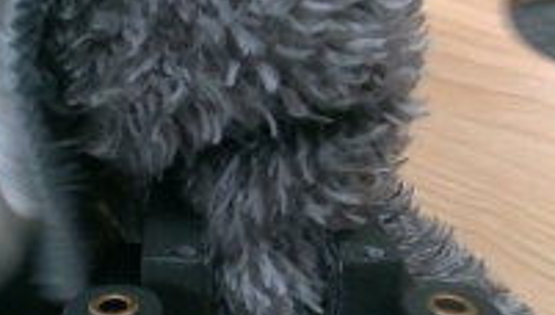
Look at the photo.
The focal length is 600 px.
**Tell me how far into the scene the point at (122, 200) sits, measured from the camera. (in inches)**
3.4

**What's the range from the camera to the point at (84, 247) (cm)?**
8.4

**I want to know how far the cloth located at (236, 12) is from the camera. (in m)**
0.076

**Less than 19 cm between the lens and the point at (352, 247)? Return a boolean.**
True

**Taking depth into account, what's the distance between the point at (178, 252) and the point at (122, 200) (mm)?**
15

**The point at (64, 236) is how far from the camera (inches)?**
3.2

